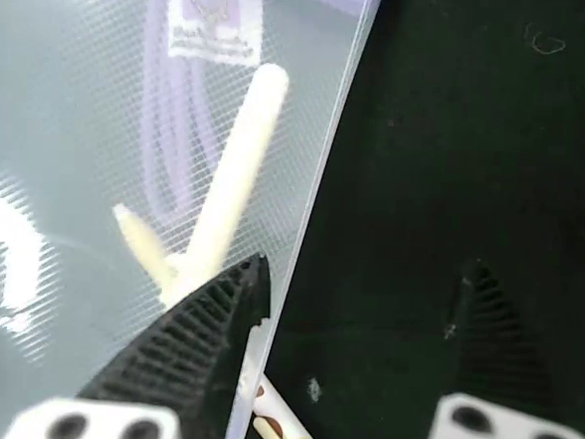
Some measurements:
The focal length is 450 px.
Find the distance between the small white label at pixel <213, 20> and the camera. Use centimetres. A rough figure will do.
14 centimetres.

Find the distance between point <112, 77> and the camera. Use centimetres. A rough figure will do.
14 centimetres.

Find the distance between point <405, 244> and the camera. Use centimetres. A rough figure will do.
16 centimetres.

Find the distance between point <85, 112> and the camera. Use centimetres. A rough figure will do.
15 centimetres.

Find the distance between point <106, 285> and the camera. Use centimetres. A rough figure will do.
15 centimetres.

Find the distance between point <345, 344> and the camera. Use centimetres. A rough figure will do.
16 centimetres.

